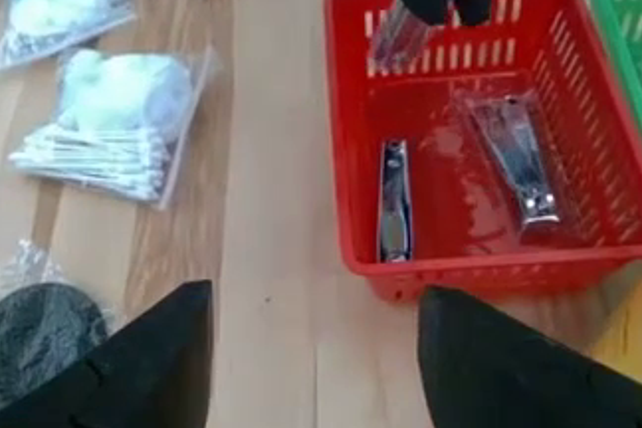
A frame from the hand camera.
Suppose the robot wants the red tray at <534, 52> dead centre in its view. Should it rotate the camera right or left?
right
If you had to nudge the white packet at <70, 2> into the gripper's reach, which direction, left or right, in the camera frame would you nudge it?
right
